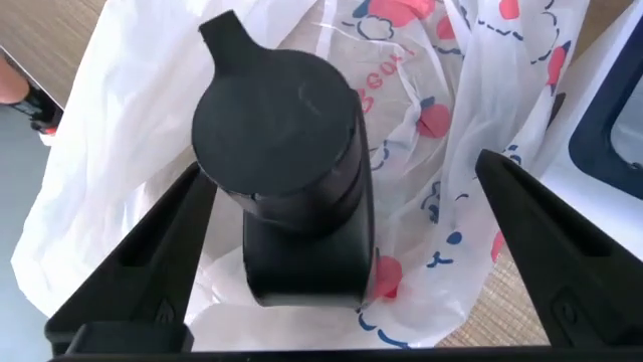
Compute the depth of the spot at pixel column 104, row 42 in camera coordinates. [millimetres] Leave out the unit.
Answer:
166
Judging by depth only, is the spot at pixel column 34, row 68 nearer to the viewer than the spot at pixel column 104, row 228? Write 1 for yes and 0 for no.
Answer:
0
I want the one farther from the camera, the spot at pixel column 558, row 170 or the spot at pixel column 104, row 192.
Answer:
spot at pixel column 104, row 192
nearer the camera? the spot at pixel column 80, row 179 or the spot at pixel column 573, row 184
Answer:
spot at pixel column 573, row 184
